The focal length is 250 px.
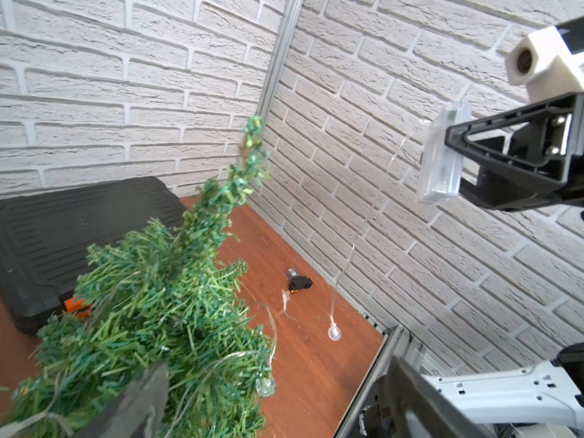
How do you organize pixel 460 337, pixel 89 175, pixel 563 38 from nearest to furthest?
pixel 563 38, pixel 89 175, pixel 460 337

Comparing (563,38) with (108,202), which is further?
(108,202)

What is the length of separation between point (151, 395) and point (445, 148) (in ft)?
0.853

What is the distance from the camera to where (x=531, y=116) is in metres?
0.207

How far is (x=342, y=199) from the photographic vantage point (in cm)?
75.7

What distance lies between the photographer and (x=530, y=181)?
0.669 ft

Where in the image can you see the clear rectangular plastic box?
(441, 158)

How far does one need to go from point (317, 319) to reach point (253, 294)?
17.6 centimetres

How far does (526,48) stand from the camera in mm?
241

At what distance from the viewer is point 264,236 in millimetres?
794

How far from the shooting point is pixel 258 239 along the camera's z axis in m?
0.773

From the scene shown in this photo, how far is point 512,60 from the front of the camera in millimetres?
259

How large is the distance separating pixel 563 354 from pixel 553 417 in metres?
0.081

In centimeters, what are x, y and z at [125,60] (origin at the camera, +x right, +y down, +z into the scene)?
(-34.4, -30.4, 49.8)

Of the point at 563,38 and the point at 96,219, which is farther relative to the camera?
the point at 96,219

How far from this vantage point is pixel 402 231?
26.43 inches

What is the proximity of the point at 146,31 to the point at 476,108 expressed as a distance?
68.7cm

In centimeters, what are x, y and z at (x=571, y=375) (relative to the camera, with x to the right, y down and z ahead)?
(37.1, 19.4, 34.0)
